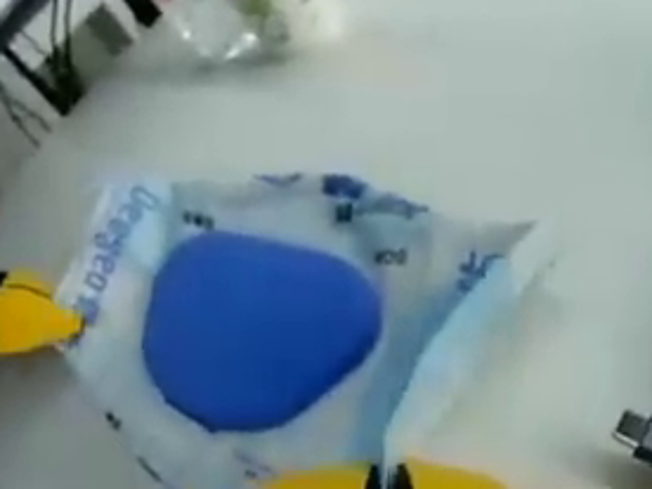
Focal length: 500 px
Compute the depth difference, the spot at x=135, y=459 minus the spot at x=494, y=310. Use inches. Format: JSON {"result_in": 1.7}
Straight-line distance, the spot at x=369, y=419 to the spot at x=494, y=310, in inches? Format: JSON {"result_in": 1.8}
Distance between the spot at x=218, y=114 and the spot at x=232, y=261 please
Use inches. Format: JSON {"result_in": 5.3}
closer one? the spot at x=218, y=114 / the spot at x=369, y=419
Format: JSON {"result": "spot at x=369, y=419"}
Estimate the camera's range to the spot at x=372, y=341. Use inches. Format: JSON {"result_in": 5.8}
